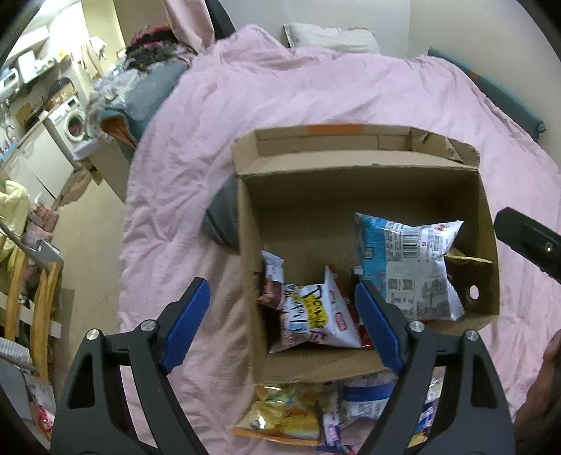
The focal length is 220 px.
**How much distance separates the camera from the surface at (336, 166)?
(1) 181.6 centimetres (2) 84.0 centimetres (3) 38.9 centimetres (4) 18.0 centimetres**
4

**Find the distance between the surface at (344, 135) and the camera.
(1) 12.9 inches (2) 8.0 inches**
1

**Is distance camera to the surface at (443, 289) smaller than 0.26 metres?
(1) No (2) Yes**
2

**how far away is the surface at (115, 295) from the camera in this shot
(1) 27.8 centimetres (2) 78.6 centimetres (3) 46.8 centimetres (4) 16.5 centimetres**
2

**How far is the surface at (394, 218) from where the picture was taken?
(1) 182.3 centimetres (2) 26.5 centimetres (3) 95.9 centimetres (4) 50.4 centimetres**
2

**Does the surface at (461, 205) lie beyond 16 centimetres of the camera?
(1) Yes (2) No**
1

